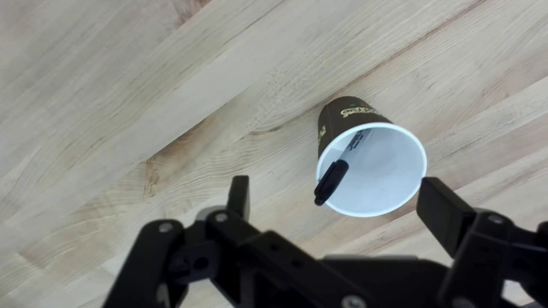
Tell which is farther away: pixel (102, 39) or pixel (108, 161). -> pixel (108, 161)
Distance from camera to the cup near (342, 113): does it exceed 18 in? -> no
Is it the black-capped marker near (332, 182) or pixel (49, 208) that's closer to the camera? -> the black-capped marker near (332, 182)
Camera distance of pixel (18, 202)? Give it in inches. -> 15.9 in
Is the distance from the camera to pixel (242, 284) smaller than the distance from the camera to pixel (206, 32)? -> yes
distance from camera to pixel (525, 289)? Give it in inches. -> 4.6 in
